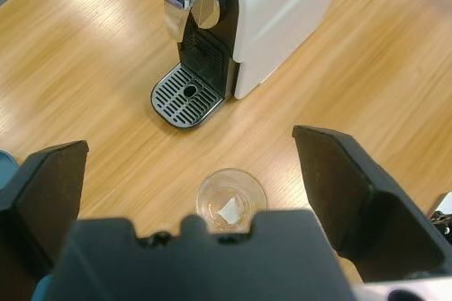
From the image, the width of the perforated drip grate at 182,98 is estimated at 8.0 cm.
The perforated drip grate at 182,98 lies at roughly 36.1 cm from the camera.
